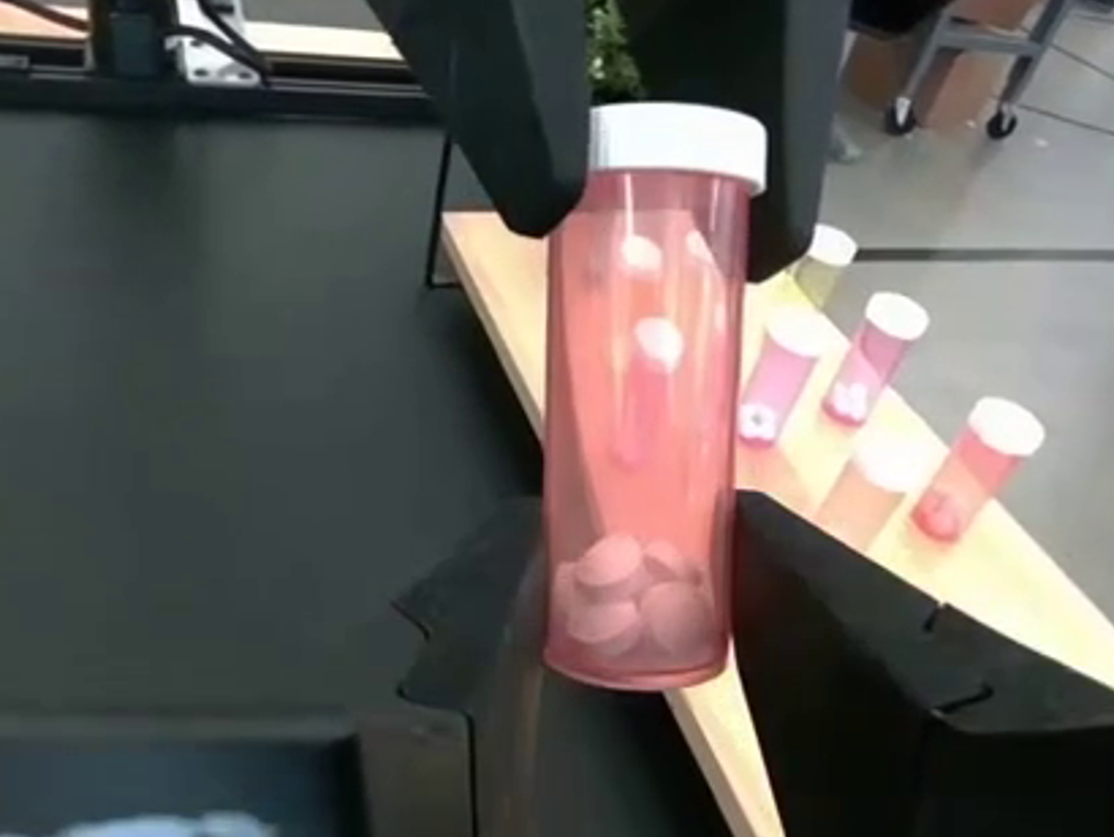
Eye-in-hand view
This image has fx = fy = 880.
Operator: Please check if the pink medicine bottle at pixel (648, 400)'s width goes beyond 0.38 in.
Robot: Yes.
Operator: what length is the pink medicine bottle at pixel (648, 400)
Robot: About 2.5 in.
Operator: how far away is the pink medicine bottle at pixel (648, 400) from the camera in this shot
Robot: About 3.8 in.
